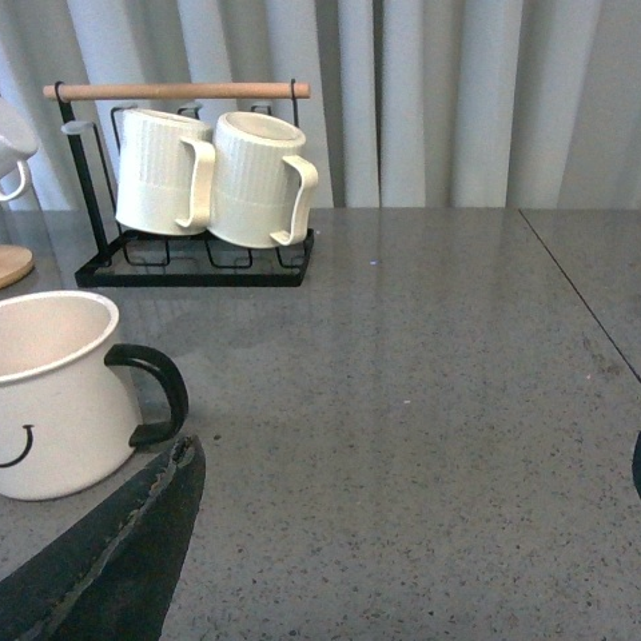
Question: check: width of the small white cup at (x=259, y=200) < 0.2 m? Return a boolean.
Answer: true

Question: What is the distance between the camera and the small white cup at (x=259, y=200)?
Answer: roughly 457 mm

